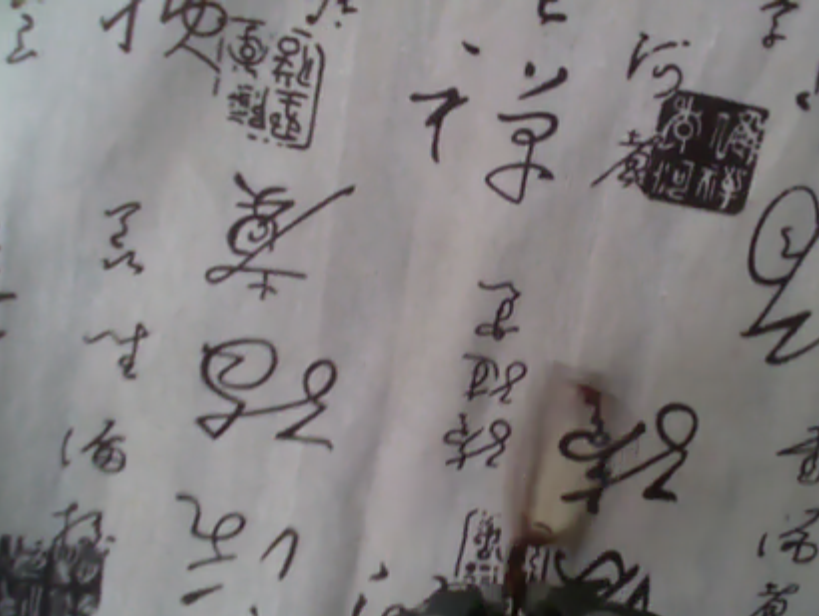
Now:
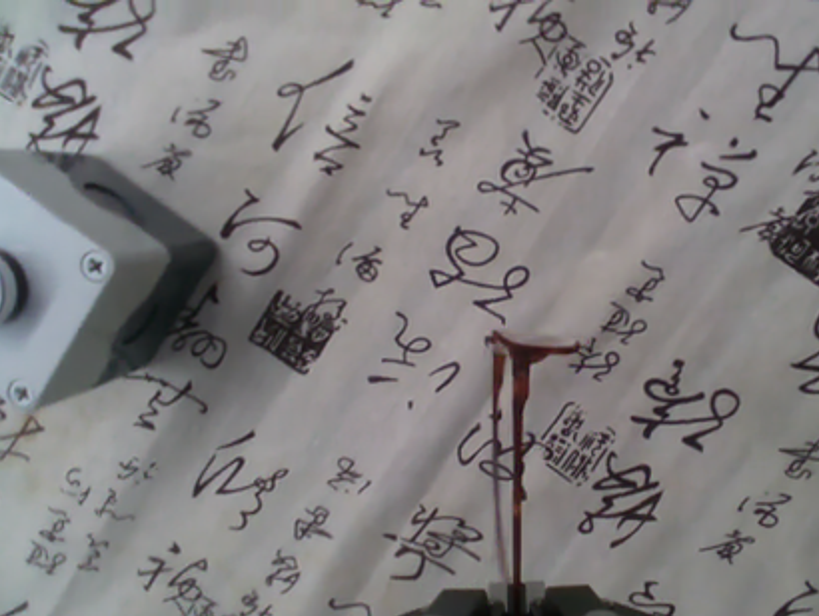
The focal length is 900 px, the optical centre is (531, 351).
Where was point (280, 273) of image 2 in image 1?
out of view
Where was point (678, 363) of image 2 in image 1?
[591, 398]
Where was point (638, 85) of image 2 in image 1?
[361, 45]
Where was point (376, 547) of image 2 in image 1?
out of view
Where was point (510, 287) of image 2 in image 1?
[316, 394]
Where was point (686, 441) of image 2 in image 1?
[648, 495]
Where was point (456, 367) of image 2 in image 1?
[292, 534]
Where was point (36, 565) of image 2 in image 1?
out of view
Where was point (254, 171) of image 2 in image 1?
out of view
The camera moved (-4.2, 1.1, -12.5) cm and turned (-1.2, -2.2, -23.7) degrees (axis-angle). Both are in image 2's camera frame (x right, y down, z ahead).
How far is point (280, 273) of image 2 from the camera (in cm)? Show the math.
Same point in image 1: out of view, so can't triangulate
Estimated depth ≈ 39.7 cm
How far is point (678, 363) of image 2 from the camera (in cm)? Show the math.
Same point in image 1: (591, 398)
Lens distortion: small
Corrected for the turn = (591, 398) rotated by (1.2, 2.2, 23.7) degrees = (605, 407)
Disparity in x = 605 − 678 = -73 px
Pixels from centre = 605 − 531 = 74 px
Depth = (focal length × move right − pixels from centre × move ahead) / disparity = (900 × (-4.2) − 74 × (-12.5)) / (-73) = (-3780 − (-925)) / (-73) = -2855 / (-73) = 39.1 cm
